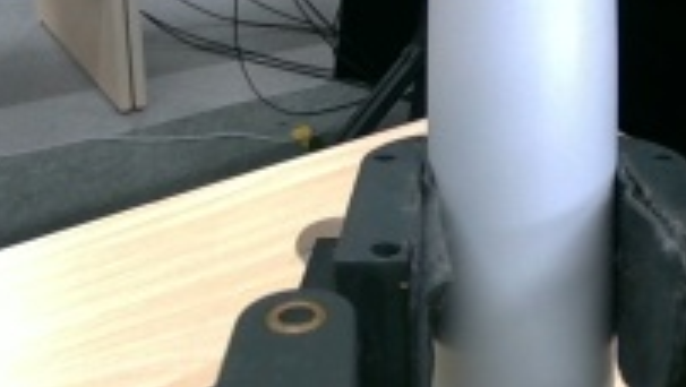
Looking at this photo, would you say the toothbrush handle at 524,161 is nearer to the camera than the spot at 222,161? Yep.
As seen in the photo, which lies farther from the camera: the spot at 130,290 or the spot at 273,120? The spot at 273,120 is the more distant one.
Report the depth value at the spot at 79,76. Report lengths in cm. 181cm.
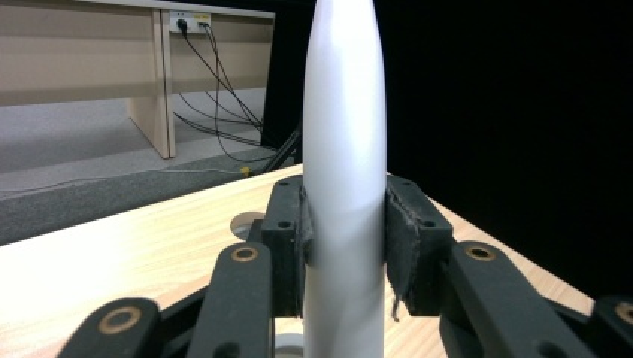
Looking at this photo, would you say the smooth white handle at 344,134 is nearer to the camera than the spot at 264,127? Yep.
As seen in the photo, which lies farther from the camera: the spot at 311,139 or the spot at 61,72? The spot at 61,72 is the more distant one.
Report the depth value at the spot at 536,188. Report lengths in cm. 75cm.
